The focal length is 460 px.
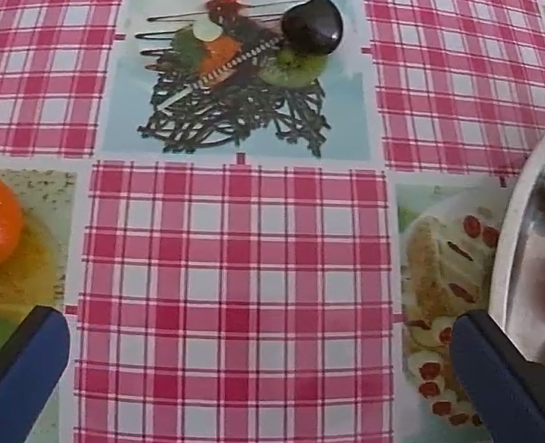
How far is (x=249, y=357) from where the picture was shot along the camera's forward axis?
6.69 inches

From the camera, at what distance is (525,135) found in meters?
0.21

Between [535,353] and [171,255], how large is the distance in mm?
168

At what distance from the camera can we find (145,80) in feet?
0.63

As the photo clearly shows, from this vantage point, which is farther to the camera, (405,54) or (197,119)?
(405,54)

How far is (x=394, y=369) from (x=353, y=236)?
2.24 inches

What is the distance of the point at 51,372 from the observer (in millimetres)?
94

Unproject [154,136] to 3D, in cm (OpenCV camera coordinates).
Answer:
(-5.0, -3.5, 18.7)

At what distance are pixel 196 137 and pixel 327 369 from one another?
10.8 cm

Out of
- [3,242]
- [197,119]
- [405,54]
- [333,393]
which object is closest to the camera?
[3,242]

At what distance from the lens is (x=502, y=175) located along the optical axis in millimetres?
202

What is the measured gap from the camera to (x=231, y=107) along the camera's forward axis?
0.638 feet

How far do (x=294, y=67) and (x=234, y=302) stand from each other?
0.356 feet

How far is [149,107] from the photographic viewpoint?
0.623 ft

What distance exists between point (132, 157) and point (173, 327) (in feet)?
0.23

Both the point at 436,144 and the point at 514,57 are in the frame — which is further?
the point at 514,57

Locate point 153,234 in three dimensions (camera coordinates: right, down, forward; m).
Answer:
(-0.047, 0.006, 0.177)

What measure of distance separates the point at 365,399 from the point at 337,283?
48 mm

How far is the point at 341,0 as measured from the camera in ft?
0.71

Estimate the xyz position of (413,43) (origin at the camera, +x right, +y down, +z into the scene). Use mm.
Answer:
(73, -90, 215)

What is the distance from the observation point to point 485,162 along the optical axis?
0.666 ft

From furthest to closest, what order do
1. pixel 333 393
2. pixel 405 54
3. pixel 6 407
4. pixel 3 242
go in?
pixel 405 54 → pixel 333 393 → pixel 3 242 → pixel 6 407

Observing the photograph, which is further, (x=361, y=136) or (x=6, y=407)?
(x=361, y=136)
